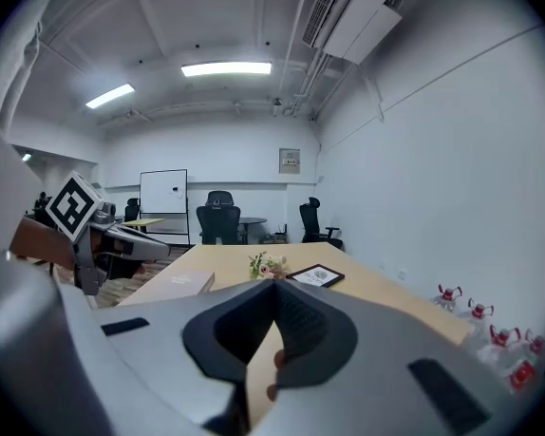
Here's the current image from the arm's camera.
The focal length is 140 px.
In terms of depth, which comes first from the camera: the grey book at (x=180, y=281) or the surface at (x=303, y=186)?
The grey book at (x=180, y=281) is closer to the camera.
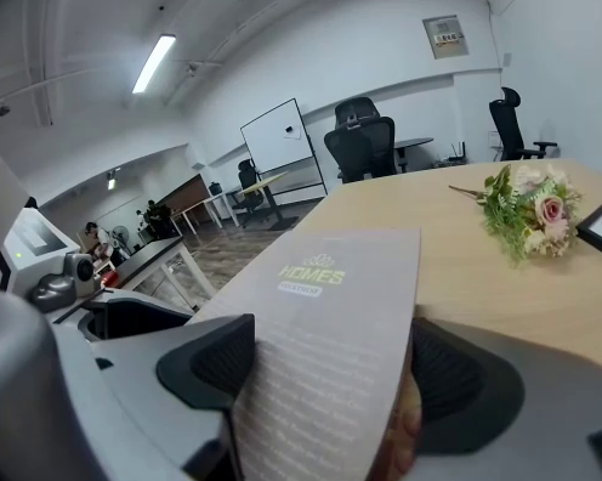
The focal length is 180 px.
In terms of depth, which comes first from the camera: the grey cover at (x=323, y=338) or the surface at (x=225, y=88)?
The grey cover at (x=323, y=338) is closer to the camera.
